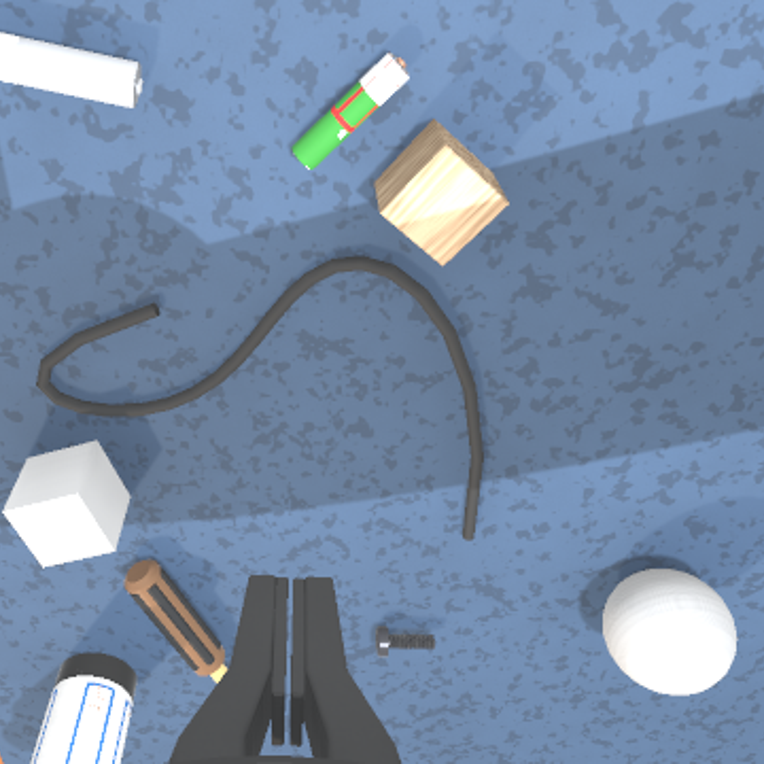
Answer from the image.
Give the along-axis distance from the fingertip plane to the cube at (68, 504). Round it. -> 14cm
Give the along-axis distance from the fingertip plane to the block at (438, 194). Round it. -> 14cm
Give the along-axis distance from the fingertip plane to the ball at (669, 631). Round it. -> 13cm
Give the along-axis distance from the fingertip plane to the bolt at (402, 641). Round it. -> 16cm
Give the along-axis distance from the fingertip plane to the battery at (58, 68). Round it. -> 16cm
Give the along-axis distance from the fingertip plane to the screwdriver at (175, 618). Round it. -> 15cm
